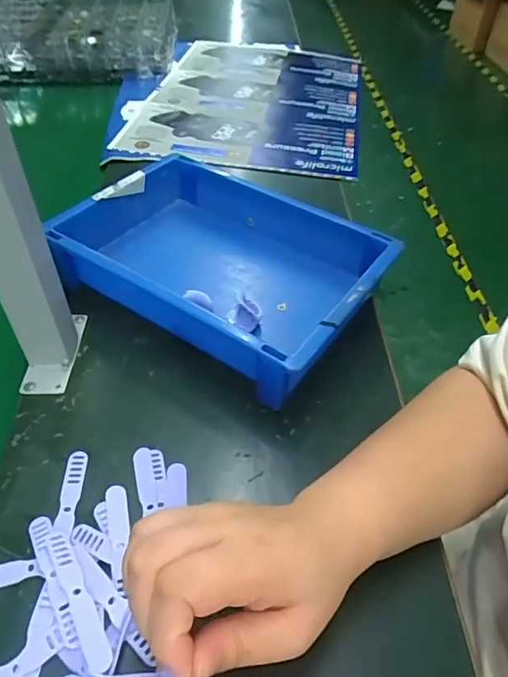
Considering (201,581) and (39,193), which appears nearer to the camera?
(201,581)

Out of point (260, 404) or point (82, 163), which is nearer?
point (260, 404)

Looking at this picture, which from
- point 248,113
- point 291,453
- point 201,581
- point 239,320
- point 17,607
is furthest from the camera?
point 248,113

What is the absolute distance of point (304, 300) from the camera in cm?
51.3

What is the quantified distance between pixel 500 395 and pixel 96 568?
29.9 centimetres

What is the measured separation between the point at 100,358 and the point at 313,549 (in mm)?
291

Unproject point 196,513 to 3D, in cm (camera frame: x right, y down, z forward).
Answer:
(-2.9, 8.7, 24.3)

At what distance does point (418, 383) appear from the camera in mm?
1475

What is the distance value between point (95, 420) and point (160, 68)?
0.851m

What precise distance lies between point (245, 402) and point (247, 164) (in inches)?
17.33

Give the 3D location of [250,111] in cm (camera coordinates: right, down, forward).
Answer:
(-0.6, -39.7, 85.9)

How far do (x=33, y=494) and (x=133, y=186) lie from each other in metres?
0.347

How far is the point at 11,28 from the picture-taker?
40.12 inches

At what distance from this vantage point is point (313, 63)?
42.36 inches

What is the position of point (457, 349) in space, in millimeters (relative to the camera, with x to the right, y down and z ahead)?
(671, 38, 1614)

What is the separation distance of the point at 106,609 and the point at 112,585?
14 mm

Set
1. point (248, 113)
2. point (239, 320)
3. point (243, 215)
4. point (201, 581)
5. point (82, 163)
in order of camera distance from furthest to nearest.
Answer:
point (82, 163) → point (248, 113) → point (243, 215) → point (239, 320) → point (201, 581)

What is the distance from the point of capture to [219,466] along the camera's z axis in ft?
1.278

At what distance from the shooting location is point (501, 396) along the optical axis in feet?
1.121

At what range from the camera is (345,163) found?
2.465 ft

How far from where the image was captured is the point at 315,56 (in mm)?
1095

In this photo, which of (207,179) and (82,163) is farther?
(82,163)

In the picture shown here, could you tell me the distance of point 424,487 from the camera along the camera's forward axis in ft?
1.023
